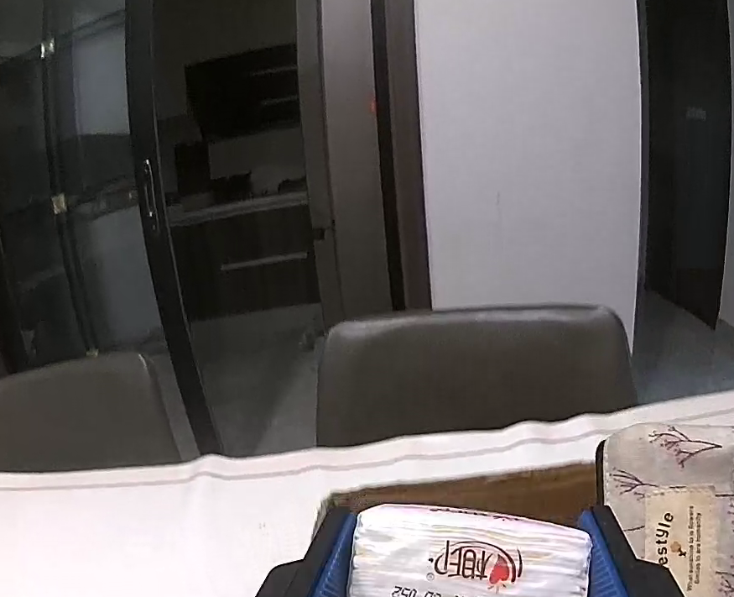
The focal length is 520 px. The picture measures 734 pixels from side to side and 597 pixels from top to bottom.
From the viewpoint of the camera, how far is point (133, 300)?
1.477m

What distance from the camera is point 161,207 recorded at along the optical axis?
1373 millimetres

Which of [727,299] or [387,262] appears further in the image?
[727,299]

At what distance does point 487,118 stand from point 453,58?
17.5 cm

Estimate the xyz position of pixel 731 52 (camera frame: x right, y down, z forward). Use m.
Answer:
(1.736, -1.376, 1.947)

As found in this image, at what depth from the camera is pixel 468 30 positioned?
1128 millimetres

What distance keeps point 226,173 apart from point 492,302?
2622mm

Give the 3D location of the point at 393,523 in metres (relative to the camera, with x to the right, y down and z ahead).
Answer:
(0.004, 0.046, 0.100)

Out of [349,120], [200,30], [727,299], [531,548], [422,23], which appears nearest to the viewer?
[531,548]

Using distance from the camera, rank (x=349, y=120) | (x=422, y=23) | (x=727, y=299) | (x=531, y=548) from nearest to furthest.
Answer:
(x=531, y=548) → (x=422, y=23) → (x=349, y=120) → (x=727, y=299)

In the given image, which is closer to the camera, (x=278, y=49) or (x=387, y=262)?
(x=387, y=262)

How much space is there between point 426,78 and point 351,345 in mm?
846

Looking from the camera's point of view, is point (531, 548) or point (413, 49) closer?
point (531, 548)

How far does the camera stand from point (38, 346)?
1.513 metres

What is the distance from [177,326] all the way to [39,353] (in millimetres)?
594

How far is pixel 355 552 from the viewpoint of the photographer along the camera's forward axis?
0.099 metres

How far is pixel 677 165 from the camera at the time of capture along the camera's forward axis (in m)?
2.715

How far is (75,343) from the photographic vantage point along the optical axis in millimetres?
1508

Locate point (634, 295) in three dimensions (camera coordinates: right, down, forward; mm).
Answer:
(740, -26, 1307)

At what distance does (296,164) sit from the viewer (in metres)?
3.362

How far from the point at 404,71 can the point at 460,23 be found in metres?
0.184

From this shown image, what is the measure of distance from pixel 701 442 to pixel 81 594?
481 mm

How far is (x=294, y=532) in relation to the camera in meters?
0.414
